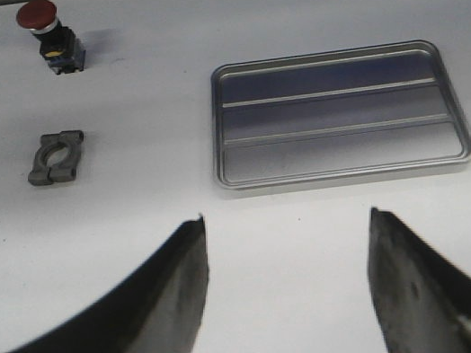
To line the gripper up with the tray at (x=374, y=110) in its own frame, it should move 0.086 m to the right and 0.063 m down.
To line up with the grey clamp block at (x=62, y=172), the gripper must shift left.
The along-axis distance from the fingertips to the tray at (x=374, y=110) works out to 0.306 m.
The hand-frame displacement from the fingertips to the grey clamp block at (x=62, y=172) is 0.200 m to the left, 0.109 m down and 0.264 m forward.
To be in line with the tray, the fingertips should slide 0.086 m to the right.
